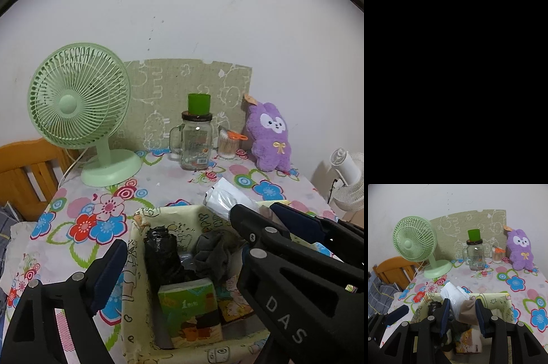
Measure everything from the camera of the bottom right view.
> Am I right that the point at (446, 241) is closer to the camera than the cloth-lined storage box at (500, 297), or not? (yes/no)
no
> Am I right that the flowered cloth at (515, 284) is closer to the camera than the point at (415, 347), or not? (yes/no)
no
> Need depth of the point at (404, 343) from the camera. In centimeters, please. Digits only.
4.1
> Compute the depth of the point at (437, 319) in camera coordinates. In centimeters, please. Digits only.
7.5
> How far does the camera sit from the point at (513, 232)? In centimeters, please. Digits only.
35.3
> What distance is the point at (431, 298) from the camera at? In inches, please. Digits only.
8.1
